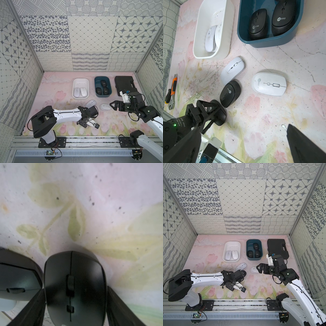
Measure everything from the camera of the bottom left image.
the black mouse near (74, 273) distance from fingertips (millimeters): 34
